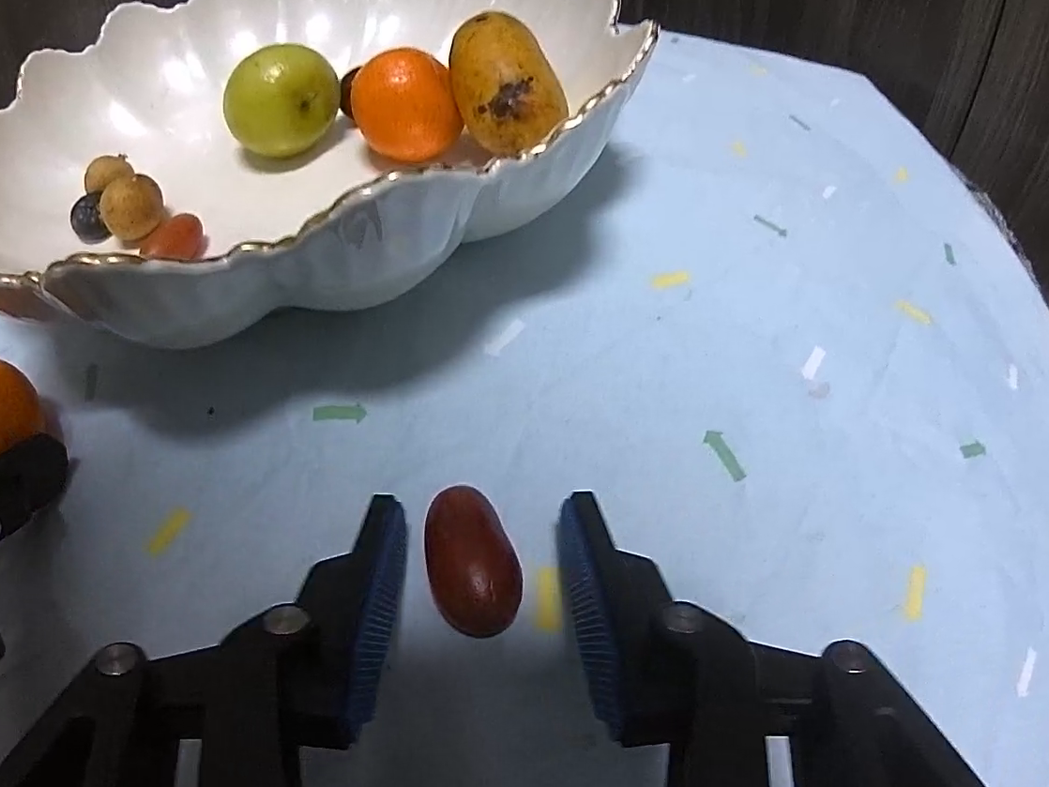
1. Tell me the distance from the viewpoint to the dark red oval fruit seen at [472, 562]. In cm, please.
11 cm
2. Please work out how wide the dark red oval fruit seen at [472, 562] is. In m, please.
0.02 m
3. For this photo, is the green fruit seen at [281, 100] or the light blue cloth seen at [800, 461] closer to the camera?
the light blue cloth
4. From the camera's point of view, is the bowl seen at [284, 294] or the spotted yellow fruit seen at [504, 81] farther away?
the spotted yellow fruit
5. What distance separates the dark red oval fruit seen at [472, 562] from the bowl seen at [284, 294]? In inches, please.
3 in
